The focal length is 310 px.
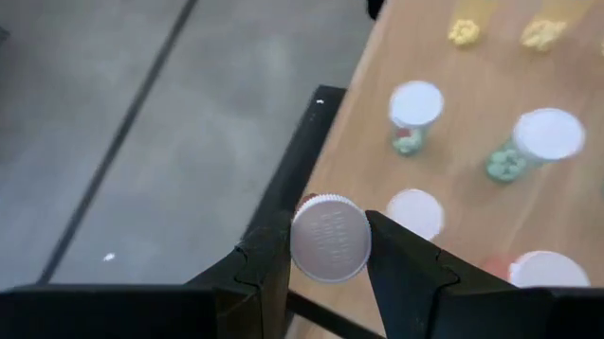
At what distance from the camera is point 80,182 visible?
4.952ft

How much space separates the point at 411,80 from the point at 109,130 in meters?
1.690

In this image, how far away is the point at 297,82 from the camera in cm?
134.0

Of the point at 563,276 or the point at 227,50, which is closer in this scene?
the point at 563,276

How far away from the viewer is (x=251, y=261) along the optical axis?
68mm

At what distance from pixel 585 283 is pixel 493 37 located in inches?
6.60

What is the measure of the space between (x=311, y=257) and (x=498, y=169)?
6.25 inches

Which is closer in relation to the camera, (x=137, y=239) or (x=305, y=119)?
(x=305, y=119)

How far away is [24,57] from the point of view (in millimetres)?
1863

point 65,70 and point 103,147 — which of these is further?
point 65,70

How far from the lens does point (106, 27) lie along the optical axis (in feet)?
5.712

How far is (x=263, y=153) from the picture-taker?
4.246 feet

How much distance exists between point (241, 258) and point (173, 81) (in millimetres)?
1632

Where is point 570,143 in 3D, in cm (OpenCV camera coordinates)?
(12.4, -1.2, 14.0)

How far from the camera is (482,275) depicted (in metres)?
0.063

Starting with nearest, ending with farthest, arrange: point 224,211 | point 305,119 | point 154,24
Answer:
point 305,119
point 224,211
point 154,24

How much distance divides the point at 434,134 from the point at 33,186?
6.655 feet

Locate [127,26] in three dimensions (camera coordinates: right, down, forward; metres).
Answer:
(-0.968, -0.797, 1.703)

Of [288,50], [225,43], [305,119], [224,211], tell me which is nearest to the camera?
[305,119]

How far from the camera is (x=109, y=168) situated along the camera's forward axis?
148.1cm

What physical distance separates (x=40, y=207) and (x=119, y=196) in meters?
0.494

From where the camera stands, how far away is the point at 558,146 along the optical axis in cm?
14.1

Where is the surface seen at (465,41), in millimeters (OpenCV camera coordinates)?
(118, -93, 219)
